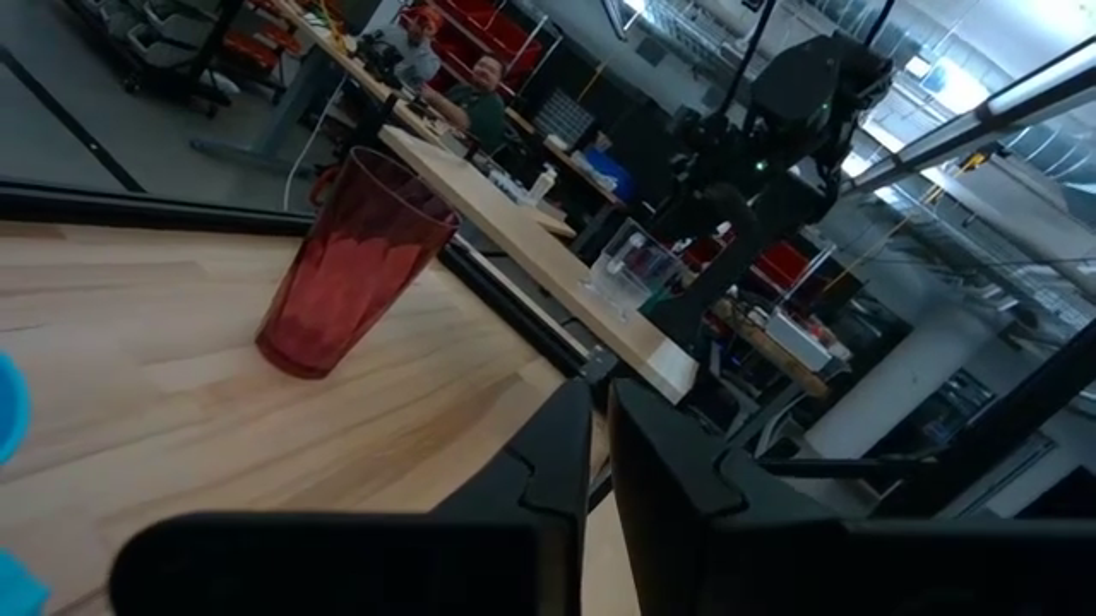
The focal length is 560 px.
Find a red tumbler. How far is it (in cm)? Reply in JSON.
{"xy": [386, 223], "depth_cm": 36.2}
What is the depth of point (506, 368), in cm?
68.2
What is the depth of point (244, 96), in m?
3.616
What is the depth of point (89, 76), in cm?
264.9
